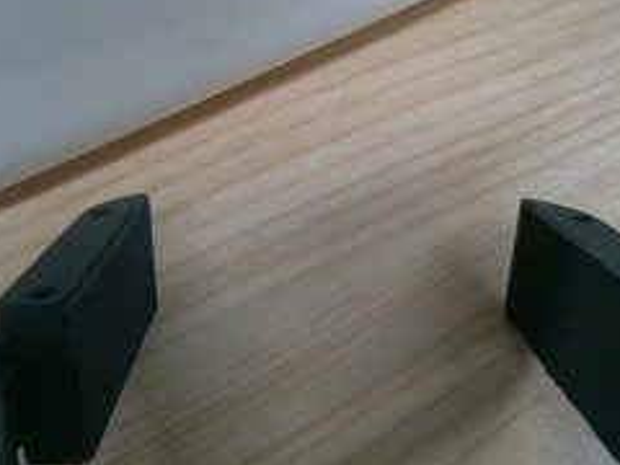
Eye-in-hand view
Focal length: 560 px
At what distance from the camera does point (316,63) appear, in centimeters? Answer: ~13.5 cm.
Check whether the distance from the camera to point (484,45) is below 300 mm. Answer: Yes.
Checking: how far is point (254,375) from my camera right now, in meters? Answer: ~0.102 m.
